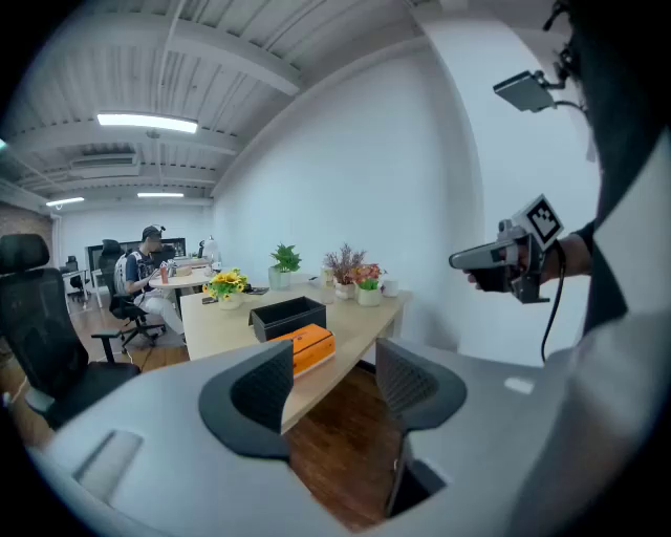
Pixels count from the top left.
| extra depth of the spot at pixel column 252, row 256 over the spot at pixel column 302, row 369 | 1.98 m |
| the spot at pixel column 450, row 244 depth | 0.77 m |
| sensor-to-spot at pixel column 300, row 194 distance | 1.47 m |
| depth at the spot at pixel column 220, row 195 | 3.29 m |
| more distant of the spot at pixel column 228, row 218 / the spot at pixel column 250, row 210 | the spot at pixel column 228, row 218 |
